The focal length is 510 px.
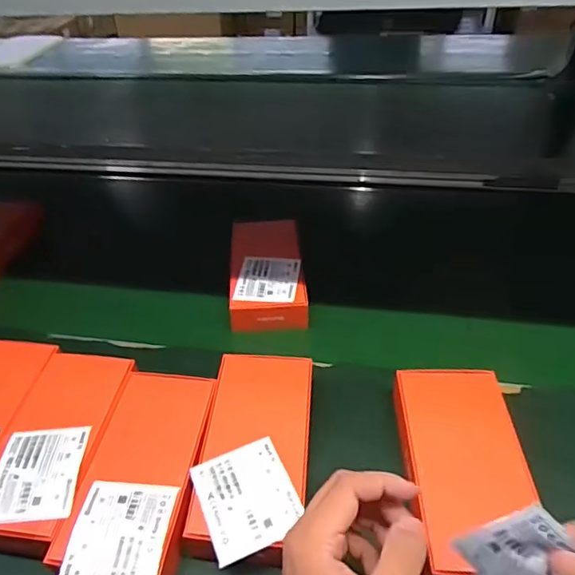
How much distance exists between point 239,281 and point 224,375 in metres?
0.156

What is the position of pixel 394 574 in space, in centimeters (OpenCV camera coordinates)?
(5.8, 15.7, 28.5)

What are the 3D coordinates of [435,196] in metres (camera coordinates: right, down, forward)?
(0.243, -0.151, 0.852)

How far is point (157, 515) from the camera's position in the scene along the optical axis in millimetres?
395

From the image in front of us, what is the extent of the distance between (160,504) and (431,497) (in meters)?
0.213

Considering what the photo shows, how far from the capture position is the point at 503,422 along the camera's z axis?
450 millimetres

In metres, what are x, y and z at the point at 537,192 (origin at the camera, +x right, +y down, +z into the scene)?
(0.382, -0.146, 0.801)

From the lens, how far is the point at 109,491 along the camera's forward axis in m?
0.415

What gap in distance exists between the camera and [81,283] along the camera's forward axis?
54.51 inches

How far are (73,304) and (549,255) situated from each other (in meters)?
1.136

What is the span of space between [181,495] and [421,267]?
58.9cm

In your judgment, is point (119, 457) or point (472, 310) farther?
point (472, 310)

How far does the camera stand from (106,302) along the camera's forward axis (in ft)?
4.826

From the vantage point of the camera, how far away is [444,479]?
0.414 m

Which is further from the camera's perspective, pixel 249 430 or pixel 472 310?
pixel 472 310

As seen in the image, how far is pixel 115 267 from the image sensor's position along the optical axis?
157.4 centimetres

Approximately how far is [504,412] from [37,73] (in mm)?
2119

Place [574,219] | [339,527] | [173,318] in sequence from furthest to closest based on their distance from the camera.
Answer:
[173,318]
[574,219]
[339,527]

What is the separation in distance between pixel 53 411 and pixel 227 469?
0.705 ft

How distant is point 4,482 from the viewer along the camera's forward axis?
0.428 m

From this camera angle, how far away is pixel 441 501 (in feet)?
1.315

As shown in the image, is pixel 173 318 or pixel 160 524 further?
pixel 173 318

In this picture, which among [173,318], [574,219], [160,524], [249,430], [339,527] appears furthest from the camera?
[173,318]
